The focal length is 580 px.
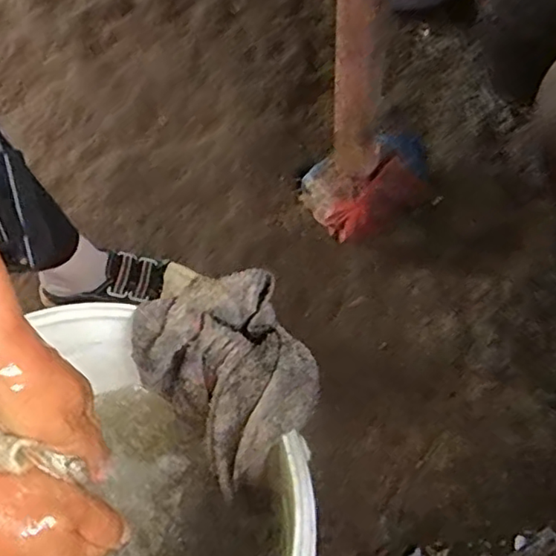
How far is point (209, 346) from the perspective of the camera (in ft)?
1.288

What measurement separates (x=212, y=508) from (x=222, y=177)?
56.5cm

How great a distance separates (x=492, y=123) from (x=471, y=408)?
0.516m

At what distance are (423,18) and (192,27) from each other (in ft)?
1.380

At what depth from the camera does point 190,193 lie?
89.1cm

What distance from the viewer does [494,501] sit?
0.651m

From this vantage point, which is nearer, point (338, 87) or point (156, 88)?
point (338, 87)

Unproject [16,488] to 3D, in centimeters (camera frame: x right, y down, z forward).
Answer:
(-14.5, 11.7, 32.3)

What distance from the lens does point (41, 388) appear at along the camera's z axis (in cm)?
31.8

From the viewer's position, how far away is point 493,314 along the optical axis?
750 mm

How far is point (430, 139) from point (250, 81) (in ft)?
1.076

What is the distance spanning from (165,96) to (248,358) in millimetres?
737

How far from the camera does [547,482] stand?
2.155 ft

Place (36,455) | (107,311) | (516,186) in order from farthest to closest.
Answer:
1. (516,186)
2. (107,311)
3. (36,455)

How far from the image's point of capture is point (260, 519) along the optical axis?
0.448 meters

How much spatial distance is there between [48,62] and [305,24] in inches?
19.37

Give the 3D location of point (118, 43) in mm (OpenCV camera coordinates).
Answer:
(-292, -429, 1064)

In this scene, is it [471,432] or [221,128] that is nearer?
[471,432]

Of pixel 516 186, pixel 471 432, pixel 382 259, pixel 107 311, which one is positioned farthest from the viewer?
pixel 516 186

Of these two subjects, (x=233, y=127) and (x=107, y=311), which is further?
(x=233, y=127)

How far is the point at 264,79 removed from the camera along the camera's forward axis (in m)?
1.023

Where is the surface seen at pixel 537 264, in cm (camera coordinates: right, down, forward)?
(36.0, -1.9, 80.7)

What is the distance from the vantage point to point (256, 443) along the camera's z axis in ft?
1.221
